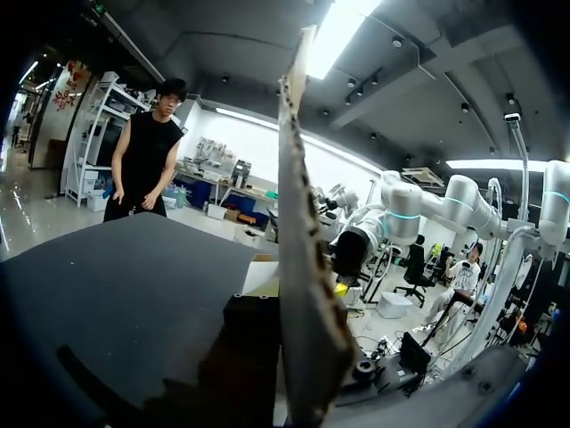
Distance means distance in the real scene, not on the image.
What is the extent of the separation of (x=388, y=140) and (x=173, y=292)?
5.530 metres

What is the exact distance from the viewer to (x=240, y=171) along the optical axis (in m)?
4.163

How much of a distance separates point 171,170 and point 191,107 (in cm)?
390.5

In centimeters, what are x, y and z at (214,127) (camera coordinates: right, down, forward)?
(-194.8, -221.1, 446.0)

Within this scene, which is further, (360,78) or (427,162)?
(427,162)

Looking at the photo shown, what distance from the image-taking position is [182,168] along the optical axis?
12.805 feet

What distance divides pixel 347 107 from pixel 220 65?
3.002 metres

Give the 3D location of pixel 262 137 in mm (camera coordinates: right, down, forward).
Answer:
(-638, -1879, 4676)

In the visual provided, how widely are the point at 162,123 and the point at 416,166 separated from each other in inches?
230.17

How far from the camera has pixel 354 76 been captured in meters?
2.507

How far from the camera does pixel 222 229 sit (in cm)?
330.8

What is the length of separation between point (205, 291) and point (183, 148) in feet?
16.084

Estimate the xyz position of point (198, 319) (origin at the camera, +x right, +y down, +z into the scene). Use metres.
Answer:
(-0.145, 0.181, 0.245)

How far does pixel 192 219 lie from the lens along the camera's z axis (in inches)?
126.05

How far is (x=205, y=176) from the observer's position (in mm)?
4075

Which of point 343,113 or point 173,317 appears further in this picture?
point 343,113

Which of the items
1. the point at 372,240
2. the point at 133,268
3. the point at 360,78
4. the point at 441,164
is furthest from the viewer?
the point at 441,164

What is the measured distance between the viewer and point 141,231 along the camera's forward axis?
444 millimetres

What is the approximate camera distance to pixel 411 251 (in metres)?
2.477

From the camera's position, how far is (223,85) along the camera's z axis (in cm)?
392.3

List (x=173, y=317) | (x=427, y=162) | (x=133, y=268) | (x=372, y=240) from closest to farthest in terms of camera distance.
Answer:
(x=173, y=317)
(x=133, y=268)
(x=372, y=240)
(x=427, y=162)

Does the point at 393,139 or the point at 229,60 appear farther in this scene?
the point at 393,139

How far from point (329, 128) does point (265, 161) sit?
1.885 metres
